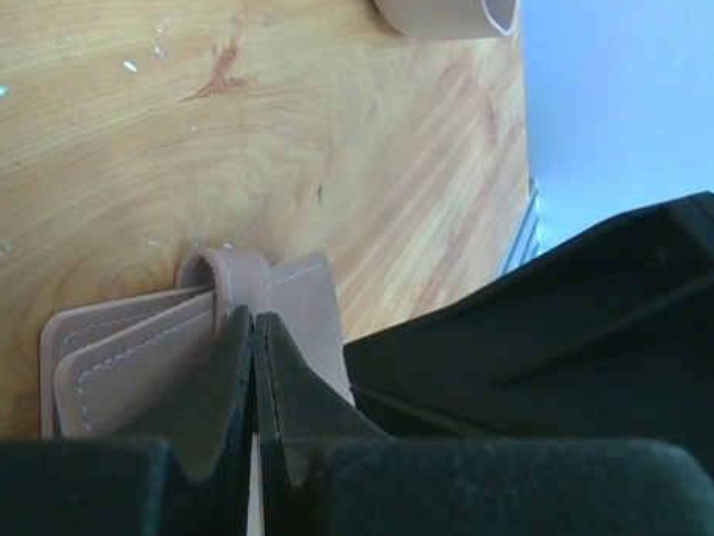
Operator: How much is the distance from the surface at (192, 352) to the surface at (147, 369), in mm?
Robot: 14
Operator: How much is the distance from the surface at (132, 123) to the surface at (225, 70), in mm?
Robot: 40
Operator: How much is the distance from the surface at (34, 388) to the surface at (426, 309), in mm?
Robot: 255
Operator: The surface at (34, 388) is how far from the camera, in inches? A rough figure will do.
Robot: 4
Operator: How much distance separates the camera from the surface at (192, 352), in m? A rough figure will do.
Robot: 0.14
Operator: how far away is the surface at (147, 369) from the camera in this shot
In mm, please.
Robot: 124
